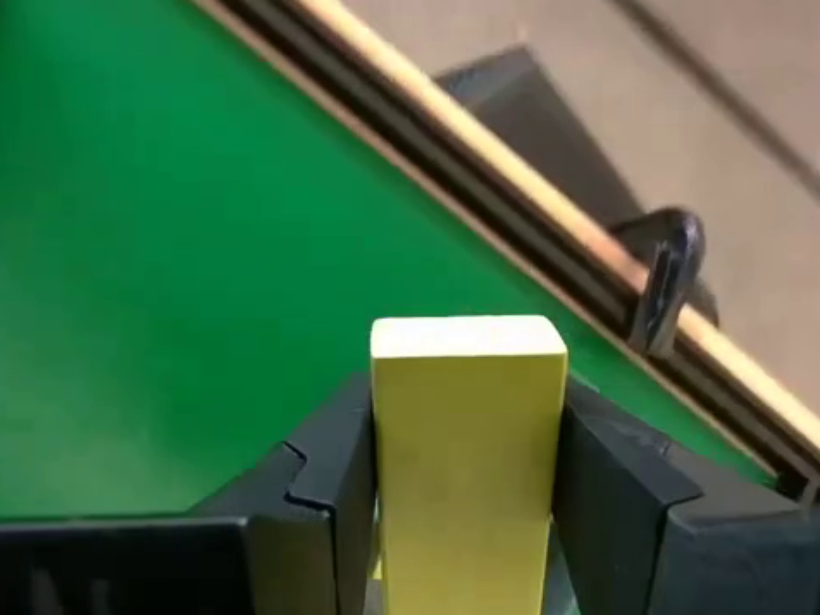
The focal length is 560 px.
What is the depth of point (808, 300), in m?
1.45
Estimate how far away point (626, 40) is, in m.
1.39
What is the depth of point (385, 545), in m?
0.09
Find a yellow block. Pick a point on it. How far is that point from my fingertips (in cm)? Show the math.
Where the fingertips would meet: pixel (470, 400), depth ≈ 10.9 cm
Yellow block: pixel (467, 371), depth ≈ 8.2 cm
Ahead = object depth - fingertip depth = 8.2 - 10.9 = -2.7 cm
Right of the fingertips ≈ -0.3 cm
Down from the fingertips ≈ -0.9 cm
Total distance = √(ahead² + right² + down²) = √((-2.7)² + (-0.3)² + (-0.9)²) = 2.9 cm
